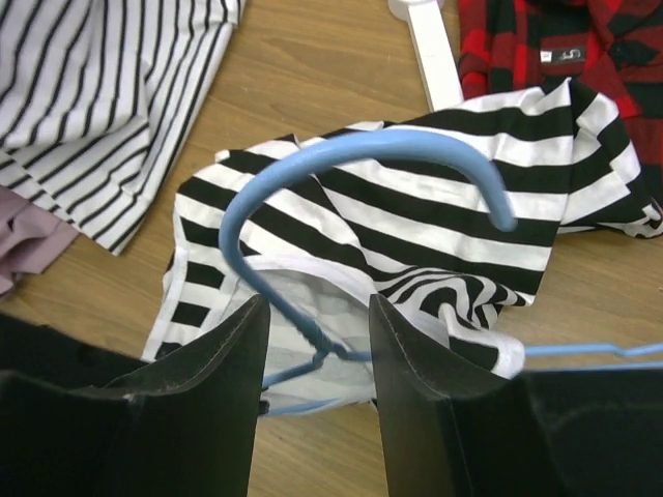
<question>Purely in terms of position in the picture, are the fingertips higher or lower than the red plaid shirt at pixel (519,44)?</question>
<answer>The fingertips are lower in the picture.</answer>
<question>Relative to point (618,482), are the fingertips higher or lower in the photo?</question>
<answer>The fingertips are higher in the photo.</answer>
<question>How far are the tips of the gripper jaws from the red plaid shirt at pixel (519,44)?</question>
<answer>The gap is 34.5 cm.</answer>
